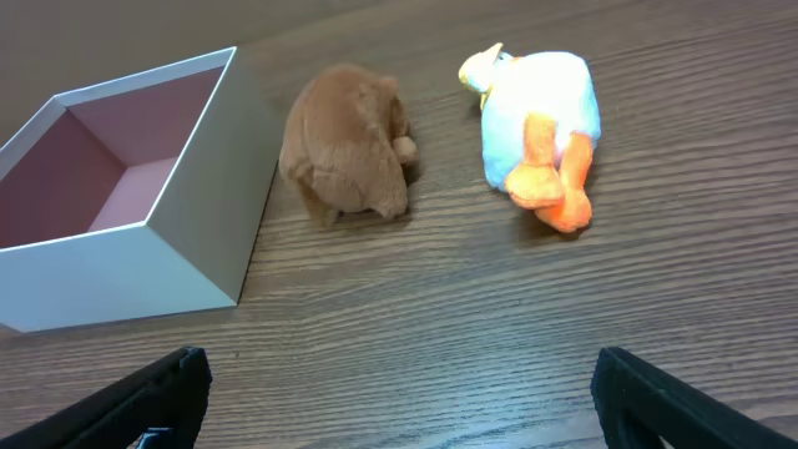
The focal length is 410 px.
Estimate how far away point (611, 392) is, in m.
0.087
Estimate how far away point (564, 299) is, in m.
0.221
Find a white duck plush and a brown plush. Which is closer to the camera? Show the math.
White duck plush: at (539, 119), depth ≈ 21.8 cm
Brown plush: at (347, 150), depth ≈ 25.6 cm
Compare the depths: 21.8 < 25.6
Closer: white duck plush
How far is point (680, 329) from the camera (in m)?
0.197
